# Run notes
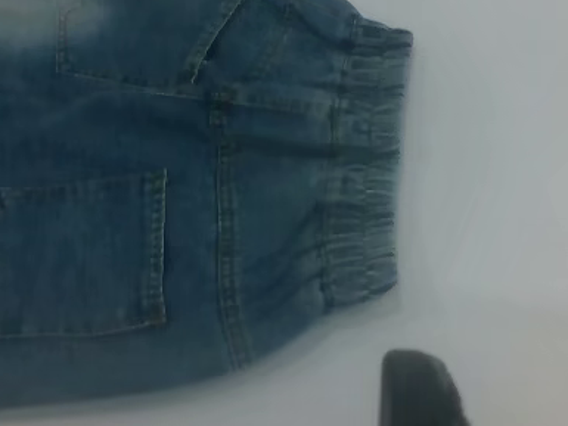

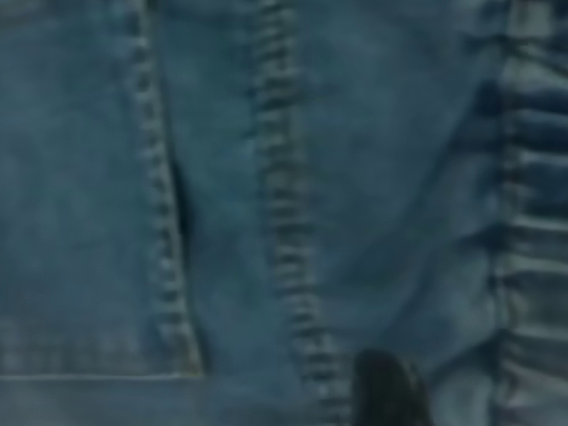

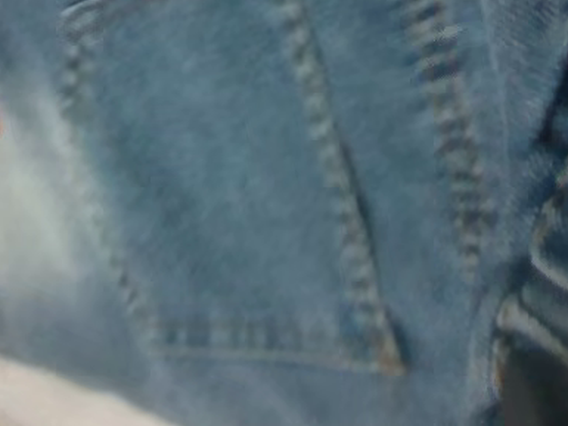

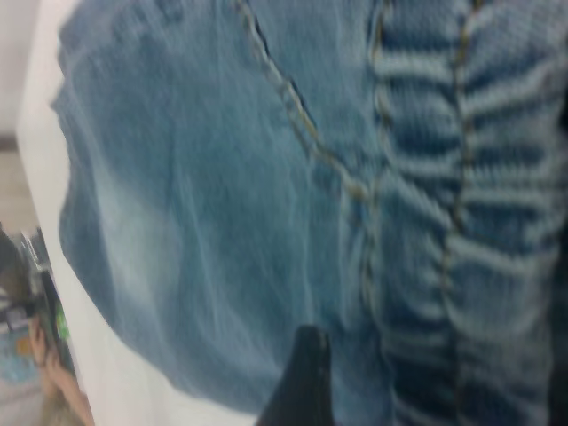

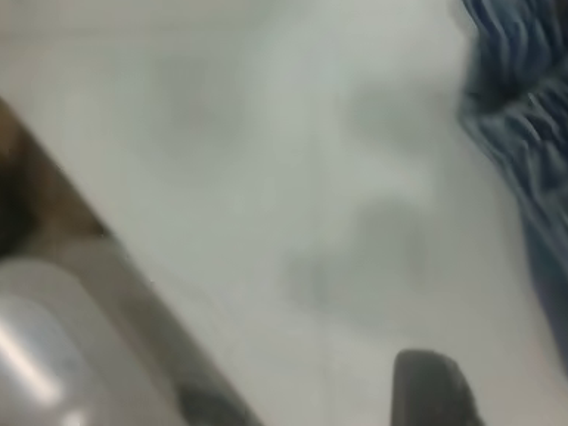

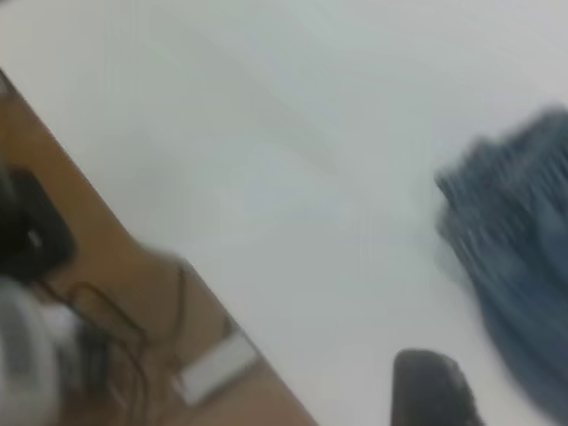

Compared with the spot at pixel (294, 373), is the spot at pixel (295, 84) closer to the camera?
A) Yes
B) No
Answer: B
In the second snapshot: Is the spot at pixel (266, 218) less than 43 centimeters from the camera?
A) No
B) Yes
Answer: B
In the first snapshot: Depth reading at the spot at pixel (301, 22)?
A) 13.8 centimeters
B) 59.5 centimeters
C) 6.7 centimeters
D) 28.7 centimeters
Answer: B
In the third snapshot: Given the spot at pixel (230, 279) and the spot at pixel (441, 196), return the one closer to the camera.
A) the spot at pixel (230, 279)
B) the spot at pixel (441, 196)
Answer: B
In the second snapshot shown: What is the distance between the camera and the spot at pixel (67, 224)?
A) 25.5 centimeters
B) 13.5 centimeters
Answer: A
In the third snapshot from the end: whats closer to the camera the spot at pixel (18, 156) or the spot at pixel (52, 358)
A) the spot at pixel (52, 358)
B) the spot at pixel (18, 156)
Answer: B
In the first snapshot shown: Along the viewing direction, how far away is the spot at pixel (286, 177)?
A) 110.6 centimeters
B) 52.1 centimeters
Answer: B
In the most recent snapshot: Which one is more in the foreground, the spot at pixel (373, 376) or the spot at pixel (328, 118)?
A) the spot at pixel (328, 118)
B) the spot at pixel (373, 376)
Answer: B
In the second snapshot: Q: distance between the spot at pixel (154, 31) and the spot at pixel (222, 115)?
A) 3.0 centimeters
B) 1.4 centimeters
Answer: A
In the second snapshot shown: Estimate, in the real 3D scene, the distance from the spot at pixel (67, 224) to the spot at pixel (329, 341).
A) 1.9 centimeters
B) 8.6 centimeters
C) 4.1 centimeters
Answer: B
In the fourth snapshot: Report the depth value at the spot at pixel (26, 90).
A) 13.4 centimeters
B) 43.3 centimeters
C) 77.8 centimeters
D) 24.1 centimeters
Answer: C
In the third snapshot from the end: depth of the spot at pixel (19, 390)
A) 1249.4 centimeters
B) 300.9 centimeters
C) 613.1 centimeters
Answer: B
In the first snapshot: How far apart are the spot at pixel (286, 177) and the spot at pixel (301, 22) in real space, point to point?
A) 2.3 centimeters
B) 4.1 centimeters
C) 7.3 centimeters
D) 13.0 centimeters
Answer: D
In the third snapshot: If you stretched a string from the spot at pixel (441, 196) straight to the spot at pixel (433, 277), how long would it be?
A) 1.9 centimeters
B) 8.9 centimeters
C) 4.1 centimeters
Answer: A
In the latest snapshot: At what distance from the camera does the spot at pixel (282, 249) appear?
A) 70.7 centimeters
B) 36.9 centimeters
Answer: A
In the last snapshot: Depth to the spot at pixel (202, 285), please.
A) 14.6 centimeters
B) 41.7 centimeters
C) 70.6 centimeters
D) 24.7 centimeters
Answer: C
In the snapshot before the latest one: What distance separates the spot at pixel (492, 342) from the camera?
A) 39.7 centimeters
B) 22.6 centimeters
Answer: A
